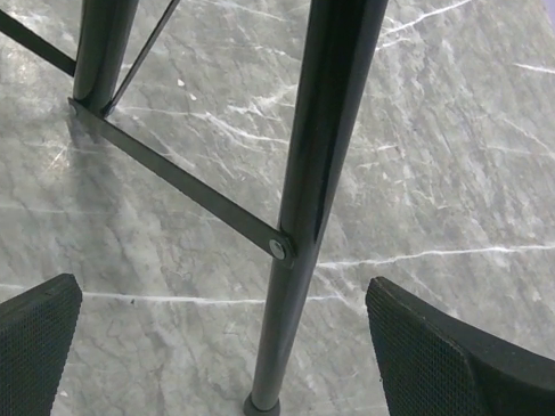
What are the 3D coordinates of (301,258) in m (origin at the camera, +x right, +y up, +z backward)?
(0.007, -0.014, -0.142)

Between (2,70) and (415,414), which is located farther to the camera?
(2,70)

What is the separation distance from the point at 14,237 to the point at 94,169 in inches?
2.09

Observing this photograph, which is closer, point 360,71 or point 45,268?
point 360,71

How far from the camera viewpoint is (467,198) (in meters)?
0.364

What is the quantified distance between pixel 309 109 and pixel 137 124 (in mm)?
184

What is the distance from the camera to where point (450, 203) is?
0.357m

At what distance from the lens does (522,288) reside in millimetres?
368

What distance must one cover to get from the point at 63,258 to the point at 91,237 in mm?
17

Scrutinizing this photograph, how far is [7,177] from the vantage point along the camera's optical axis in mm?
237

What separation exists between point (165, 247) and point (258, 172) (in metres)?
0.073

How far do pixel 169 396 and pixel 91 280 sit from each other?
0.235 ft

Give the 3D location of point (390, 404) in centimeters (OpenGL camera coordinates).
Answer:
(2.9, -5.0, -12.7)

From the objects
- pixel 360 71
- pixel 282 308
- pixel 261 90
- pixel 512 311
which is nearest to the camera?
pixel 360 71

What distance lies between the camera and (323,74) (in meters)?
0.104

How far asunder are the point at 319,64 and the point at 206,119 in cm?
19.7

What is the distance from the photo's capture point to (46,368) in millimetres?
120

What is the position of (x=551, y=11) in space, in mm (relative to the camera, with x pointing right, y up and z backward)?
(235, 169, -451)

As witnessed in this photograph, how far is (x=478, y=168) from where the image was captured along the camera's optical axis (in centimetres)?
37.5

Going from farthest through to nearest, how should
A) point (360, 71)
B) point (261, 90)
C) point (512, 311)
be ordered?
point (512, 311)
point (261, 90)
point (360, 71)

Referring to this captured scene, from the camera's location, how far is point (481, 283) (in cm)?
35.3

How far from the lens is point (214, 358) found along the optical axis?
0.860ft

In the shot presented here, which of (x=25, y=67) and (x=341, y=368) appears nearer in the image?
(x=25, y=67)
